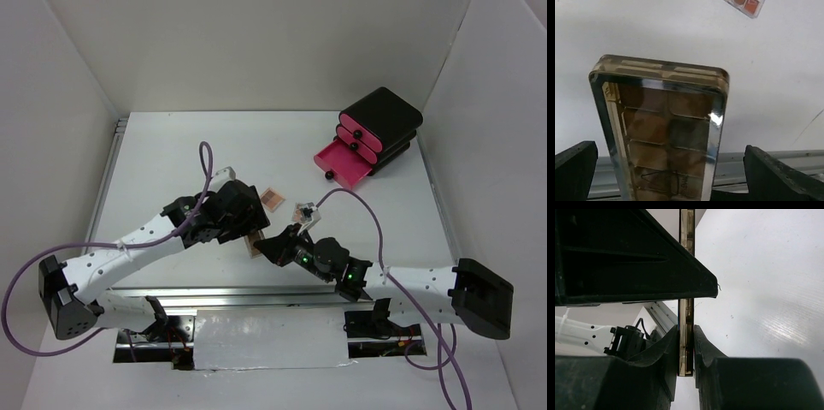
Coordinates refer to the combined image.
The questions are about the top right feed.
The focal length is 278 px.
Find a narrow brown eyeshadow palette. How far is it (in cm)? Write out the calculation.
Location: (658, 138)
Edge pixels: (605, 139), (717, 153)
Size in the image = √((717 - 605)² + (153 - 139)²) = 113 px
Actual size ≈ 5.5 cm
Depth = focal length × actual size / size in the image = 278 × 5.5 / 113 = 13.5 cm
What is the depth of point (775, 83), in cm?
41.0
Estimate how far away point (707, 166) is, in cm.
13.3
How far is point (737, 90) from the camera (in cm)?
38.4
